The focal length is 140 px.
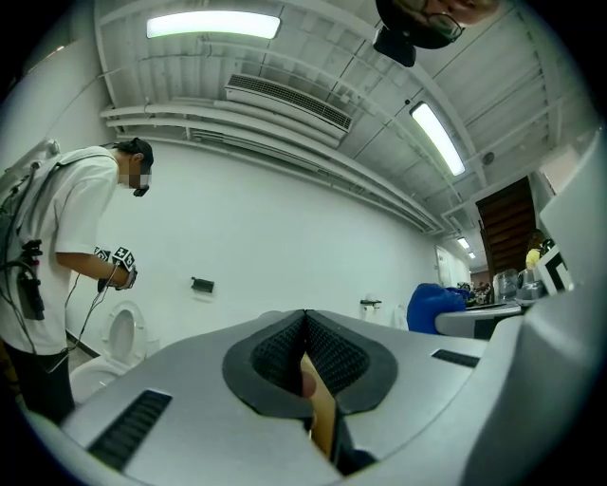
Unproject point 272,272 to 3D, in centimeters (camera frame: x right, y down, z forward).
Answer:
(-29.2, 33.2, 138.2)

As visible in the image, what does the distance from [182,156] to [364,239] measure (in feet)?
9.036

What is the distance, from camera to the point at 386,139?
1.559 meters

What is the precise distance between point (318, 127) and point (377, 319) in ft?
8.150

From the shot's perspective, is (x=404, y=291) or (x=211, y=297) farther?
(x=404, y=291)

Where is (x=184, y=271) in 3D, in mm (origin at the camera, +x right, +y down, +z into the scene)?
(-1057, 293, 1061)

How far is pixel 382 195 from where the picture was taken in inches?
81.51

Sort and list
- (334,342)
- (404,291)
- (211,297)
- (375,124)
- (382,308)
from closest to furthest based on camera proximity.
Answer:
(334,342), (211,297), (375,124), (382,308), (404,291)

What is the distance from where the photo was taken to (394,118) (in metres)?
1.110

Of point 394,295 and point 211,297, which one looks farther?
point 394,295

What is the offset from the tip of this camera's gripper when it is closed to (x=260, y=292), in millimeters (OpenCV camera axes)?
(-402, 450, 1164)

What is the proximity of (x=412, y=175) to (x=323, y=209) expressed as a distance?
1.794 m

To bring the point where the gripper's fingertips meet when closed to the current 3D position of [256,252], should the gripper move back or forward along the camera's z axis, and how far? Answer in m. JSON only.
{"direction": "forward", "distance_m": 1.271}

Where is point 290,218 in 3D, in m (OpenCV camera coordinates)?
(-0.135, -0.242, 1.660)

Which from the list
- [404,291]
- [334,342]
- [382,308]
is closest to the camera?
[334,342]

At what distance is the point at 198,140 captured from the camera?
1.378m

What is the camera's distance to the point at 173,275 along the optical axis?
100.7 centimetres

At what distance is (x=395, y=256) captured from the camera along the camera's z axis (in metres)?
2.263

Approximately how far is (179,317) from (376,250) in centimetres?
254.8

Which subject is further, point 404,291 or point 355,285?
point 404,291

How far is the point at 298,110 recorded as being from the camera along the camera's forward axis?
3.942 feet

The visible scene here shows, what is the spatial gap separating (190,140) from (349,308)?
2.890 m

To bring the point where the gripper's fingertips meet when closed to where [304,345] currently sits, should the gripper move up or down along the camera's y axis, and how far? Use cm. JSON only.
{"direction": "down", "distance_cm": 3.2}

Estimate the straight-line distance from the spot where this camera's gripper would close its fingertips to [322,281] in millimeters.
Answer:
1528

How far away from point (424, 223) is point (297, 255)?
325.6 centimetres

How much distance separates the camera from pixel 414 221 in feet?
8.715

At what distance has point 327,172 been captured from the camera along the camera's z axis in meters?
1.969
